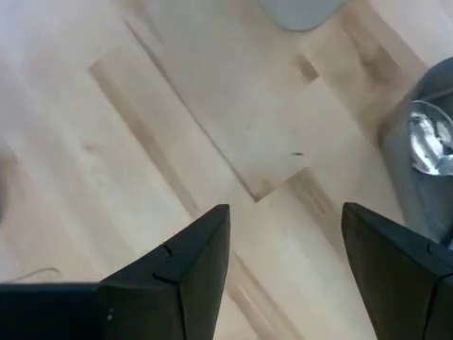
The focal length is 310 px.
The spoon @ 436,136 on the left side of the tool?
no

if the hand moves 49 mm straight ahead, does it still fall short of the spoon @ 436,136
yes

